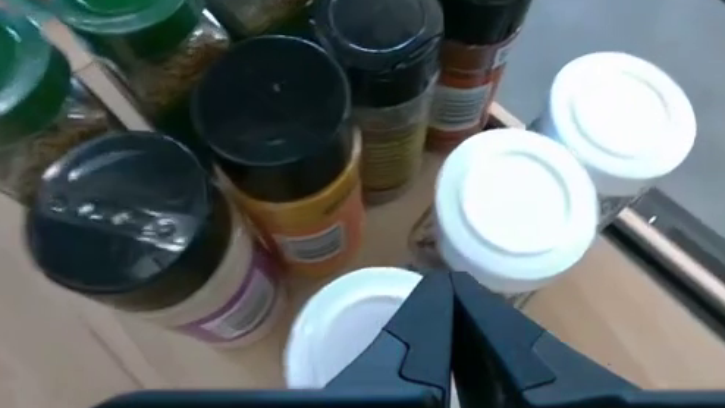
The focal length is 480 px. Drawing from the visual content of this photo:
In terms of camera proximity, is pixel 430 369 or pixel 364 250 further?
pixel 364 250

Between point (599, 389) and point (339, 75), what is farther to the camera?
point (339, 75)

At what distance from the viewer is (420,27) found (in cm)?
15.1

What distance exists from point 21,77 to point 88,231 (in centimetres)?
5.7

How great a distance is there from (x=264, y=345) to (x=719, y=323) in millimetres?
241

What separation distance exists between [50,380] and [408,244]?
19.6 centimetres

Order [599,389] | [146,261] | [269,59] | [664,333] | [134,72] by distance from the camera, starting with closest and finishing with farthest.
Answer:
[599,389]
[146,261]
[269,59]
[134,72]
[664,333]

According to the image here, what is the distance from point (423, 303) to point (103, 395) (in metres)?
0.23

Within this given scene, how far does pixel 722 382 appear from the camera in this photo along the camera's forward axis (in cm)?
20.3

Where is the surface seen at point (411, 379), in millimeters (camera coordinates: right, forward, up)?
(6, 60, -22)

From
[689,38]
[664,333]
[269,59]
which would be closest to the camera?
[269,59]

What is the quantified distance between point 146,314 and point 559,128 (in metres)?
0.13

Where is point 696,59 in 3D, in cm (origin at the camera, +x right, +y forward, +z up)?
(100.8, 134.6, 43.8)

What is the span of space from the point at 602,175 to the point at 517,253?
0.124ft

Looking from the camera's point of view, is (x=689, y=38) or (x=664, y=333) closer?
(x=664, y=333)

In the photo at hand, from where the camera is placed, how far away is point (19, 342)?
0.26 meters

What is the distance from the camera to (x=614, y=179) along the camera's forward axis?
13.0 cm

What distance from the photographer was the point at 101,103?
0.17 m

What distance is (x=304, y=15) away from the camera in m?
0.19

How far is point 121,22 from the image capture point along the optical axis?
150 mm

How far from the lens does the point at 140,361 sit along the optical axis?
0.26m

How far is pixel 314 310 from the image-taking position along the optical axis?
11.4 cm

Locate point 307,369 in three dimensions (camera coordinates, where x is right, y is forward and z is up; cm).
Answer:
(-1.2, 10.9, -3.7)
